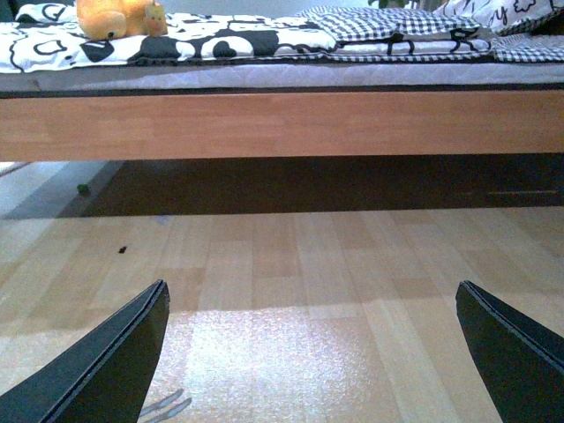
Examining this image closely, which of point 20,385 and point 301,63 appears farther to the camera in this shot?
point 301,63

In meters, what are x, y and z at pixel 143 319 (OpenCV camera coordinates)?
(-0.034, 0.026, 0.085)

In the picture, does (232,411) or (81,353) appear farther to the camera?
(232,411)

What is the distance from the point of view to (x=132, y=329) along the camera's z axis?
8.0cm

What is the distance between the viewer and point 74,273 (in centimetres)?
91.6

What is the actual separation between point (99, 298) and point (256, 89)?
644 millimetres

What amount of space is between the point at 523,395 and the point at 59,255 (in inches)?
44.62

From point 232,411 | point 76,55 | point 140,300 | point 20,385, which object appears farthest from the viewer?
point 76,55

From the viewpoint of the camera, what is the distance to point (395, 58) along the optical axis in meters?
0.915

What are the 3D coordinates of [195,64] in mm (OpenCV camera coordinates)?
(-215, -366, 875)

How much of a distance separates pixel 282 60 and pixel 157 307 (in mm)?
897

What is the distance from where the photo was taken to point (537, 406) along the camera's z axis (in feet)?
0.241

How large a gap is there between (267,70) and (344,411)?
0.767 m

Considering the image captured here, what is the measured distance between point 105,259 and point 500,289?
3.401ft

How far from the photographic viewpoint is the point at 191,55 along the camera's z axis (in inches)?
33.99

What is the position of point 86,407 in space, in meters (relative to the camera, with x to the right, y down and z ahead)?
(-0.037, 0.037, 0.065)

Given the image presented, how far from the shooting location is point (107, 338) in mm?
76

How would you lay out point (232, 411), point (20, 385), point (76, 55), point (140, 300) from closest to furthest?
point (20, 385)
point (140, 300)
point (232, 411)
point (76, 55)

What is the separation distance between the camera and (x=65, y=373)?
66mm

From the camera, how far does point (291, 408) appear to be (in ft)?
1.989

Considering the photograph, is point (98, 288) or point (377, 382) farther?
point (98, 288)

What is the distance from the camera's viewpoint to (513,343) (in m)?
0.079
